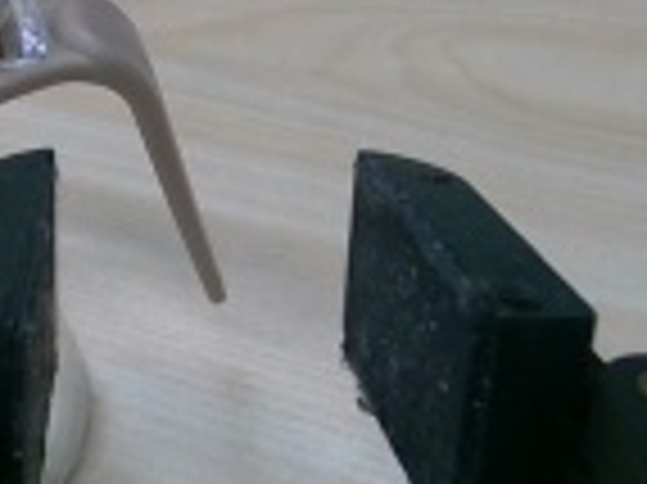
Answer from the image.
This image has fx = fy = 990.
Estimate the extra distance from the camera to the spot at pixel (540, 223) compared with the spot at pixel (472, 296).
Answer: By about 5.6in.
Estimate the extra distance from the camera to the spot at pixel (391, 97) compared with the spot at pixel (459, 355).
Answer: By about 6.7in.
Estimate the extra distance from the camera to the spot at pixel (549, 232) compared with the spot at pixel (386, 251).
Answer: By about 4.9in.
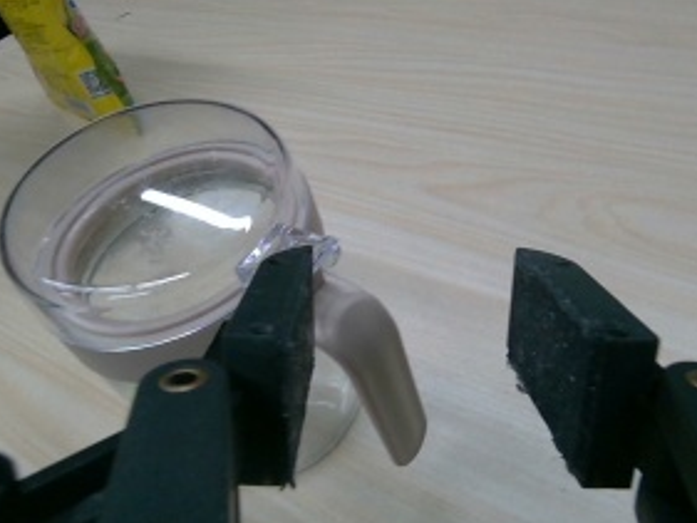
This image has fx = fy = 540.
Estimate the extra distance from the camera to the spot at pixel (487, 92) compared with the spot at pixel (522, 241).
Answer: By about 3.3in.
Estimate the extra distance from the camera to the spot at pixel (350, 28) compared with the spot at pixel (690, 328).
Answer: By about 8.6in.
Estimate the extra distance from the camera to the spot at pixel (467, 45) compared with the spot at pixel (462, 226).
Answer: By about 4.5in.
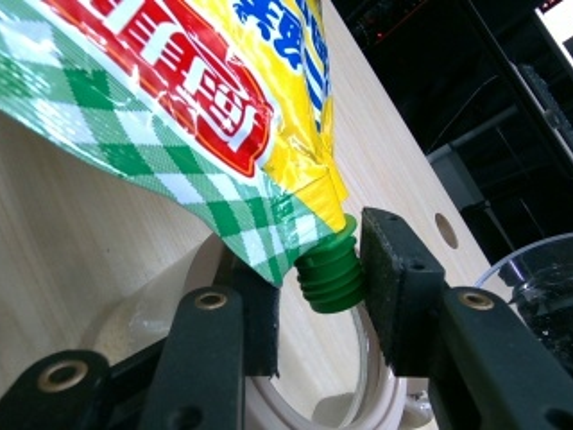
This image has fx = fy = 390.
Estimate the extra distance from the camera to the spot at pixel (369, 137) compared with the spot at pixel (179, 115).
Answer: By about 15.1in.
Estimate the extra distance from the camera to the spot at pixel (163, 269) compared with the spot at pixel (265, 169).
Answer: By about 4.9in.
Estimate the extra distance from the camera to the spot at pixel (396, 83) compared with the spot at pixel (65, 312).
Answer: By about 67.9in.
